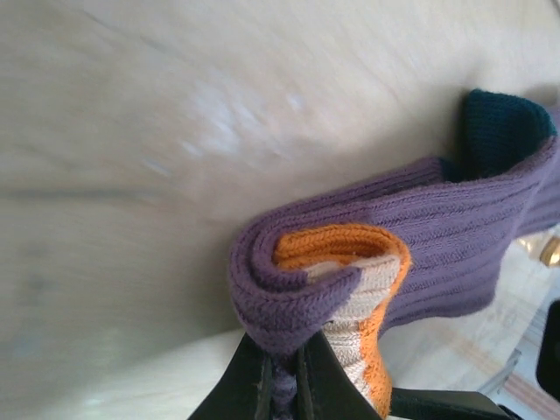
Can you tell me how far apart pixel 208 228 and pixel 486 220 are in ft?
0.293

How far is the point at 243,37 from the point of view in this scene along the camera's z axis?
66mm

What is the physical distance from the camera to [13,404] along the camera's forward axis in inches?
2.70

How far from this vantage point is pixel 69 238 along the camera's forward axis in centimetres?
6.2

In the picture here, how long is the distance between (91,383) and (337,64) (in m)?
0.094

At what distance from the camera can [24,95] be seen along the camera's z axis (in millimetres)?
50

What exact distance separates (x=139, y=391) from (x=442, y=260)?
99 millimetres

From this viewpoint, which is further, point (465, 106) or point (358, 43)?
point (465, 106)

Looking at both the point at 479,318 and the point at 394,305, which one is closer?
the point at 394,305

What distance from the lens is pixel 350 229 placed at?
0.280 ft

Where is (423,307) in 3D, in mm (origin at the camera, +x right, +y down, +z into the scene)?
(54, 37, 125)

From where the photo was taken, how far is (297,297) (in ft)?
0.230

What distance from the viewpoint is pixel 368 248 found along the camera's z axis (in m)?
0.085

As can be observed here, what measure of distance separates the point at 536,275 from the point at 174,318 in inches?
15.04

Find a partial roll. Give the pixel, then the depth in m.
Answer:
[338,262], 0.082 m

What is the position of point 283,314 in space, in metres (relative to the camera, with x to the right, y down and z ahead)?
(0.001, 0.021, 0.069)

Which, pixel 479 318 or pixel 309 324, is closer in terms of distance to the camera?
pixel 309 324

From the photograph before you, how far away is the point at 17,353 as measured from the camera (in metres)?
0.065
